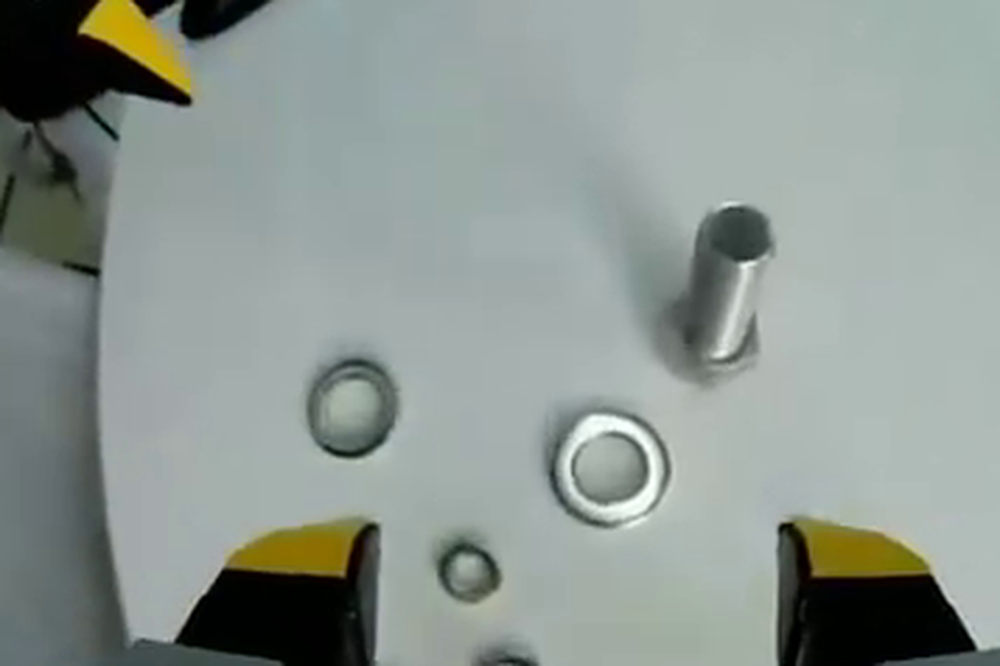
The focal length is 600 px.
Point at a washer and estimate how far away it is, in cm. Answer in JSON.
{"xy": [592, 426], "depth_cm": 17.8}
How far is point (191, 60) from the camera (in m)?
0.322
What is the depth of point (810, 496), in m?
0.157
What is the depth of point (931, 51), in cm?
24.7
